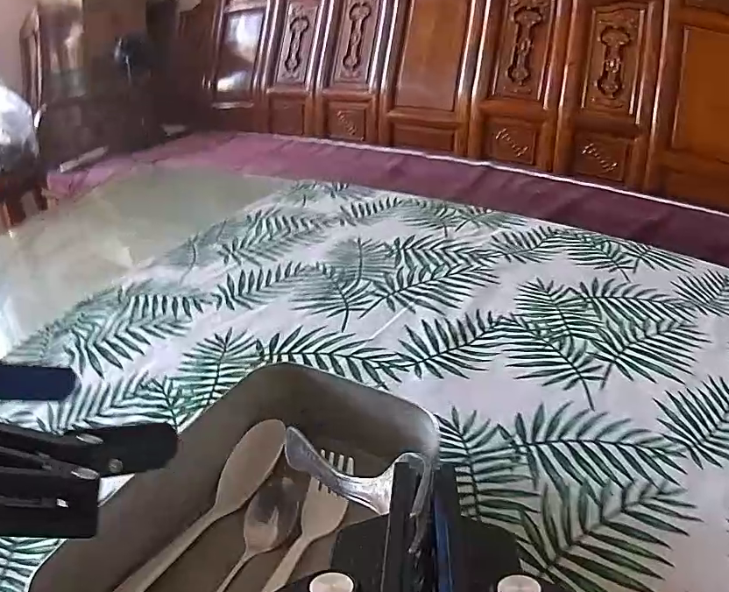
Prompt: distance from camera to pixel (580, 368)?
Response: 383mm

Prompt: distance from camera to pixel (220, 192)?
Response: 780mm

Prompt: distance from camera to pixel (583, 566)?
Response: 237mm

